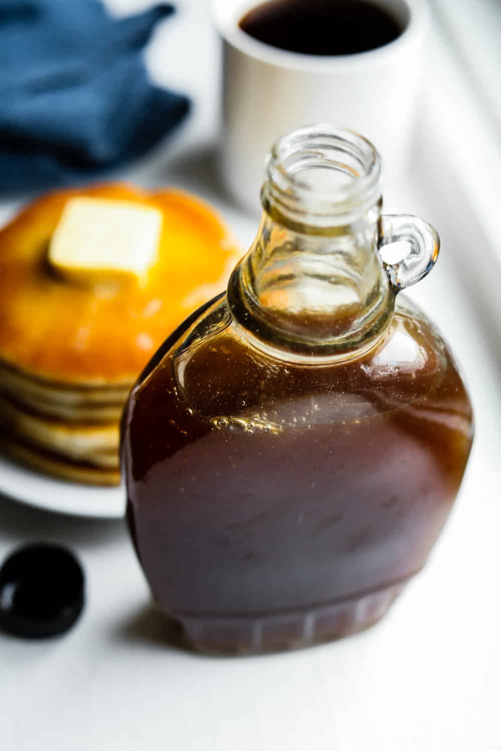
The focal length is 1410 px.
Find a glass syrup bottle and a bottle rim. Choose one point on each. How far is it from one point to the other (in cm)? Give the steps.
Glass syrup bottle: pixel (299, 418), depth ≈ 36.4 cm
Bottle rim: pixel (312, 160), depth ≈ 35.4 cm
Gap across the image ≈ 6.5 cm
Depth gap = 36.4 - 35.4 = 1.0 cm
Straight-line distance = √(gap across the image² + depth gap²) = √(6.5² + 1.0²) = 6.6 cm
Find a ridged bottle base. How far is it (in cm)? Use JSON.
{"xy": [286, 626], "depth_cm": 44.3}
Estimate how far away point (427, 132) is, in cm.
64.8
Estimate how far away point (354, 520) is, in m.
0.391
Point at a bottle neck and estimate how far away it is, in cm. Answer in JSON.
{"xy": [316, 250], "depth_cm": 34.6}
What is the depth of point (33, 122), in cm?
60.6
